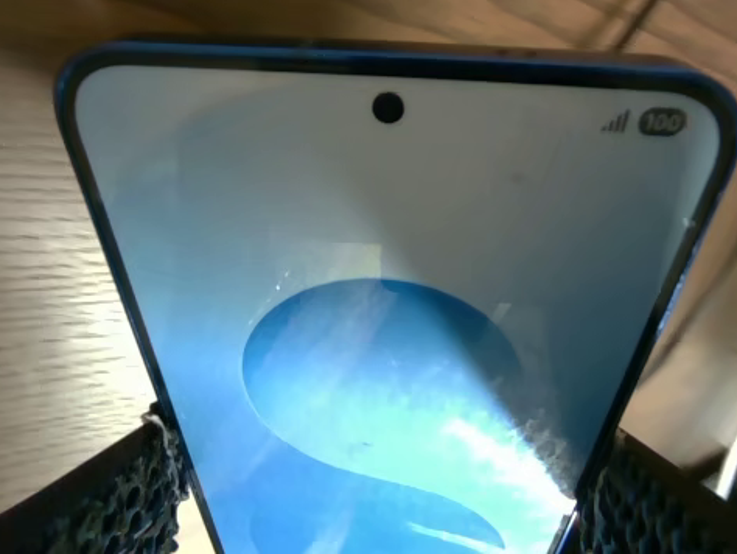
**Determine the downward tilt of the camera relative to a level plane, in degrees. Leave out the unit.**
48

